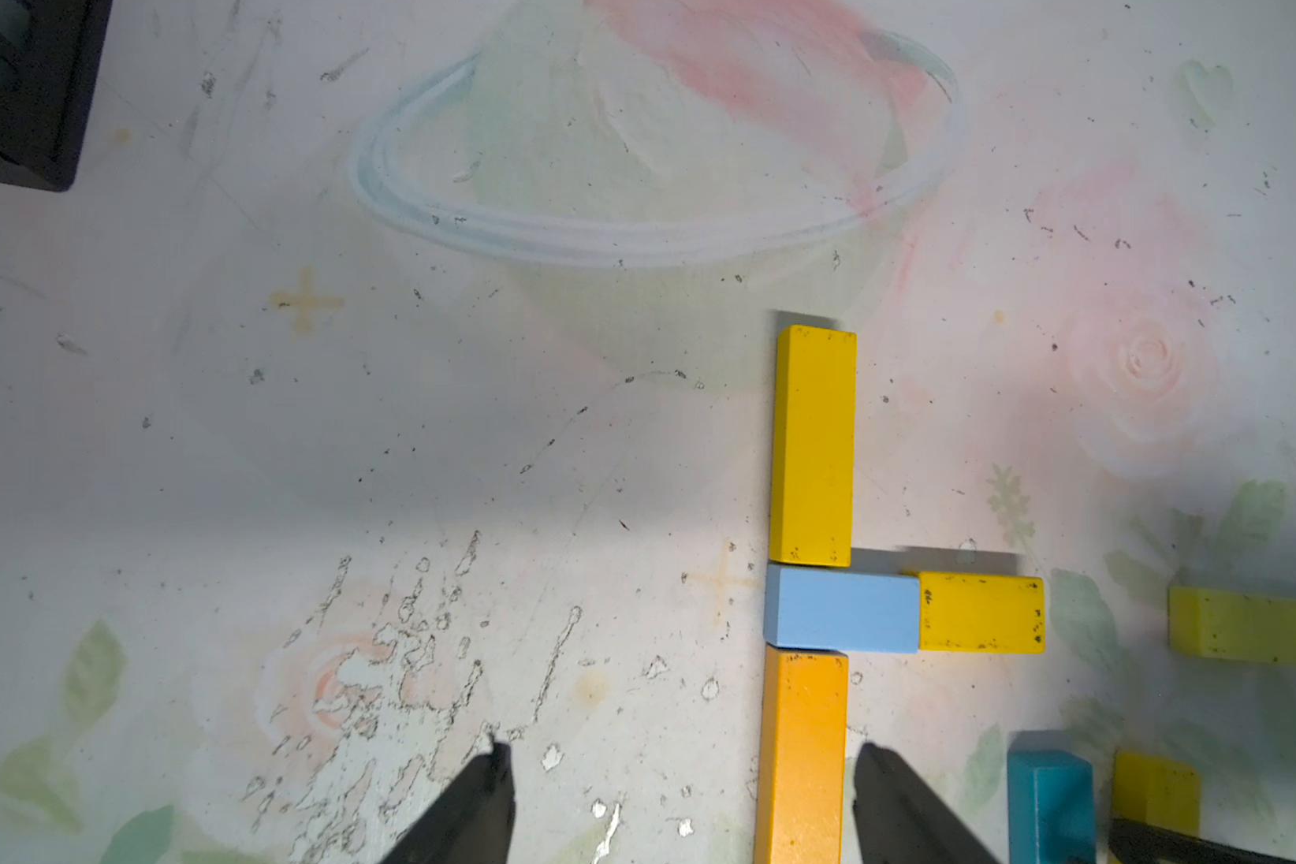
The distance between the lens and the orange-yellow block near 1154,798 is 8.8 inches.
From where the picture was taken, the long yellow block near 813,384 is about 8.4 inches away.
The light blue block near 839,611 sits 8.1 inches from the camera.
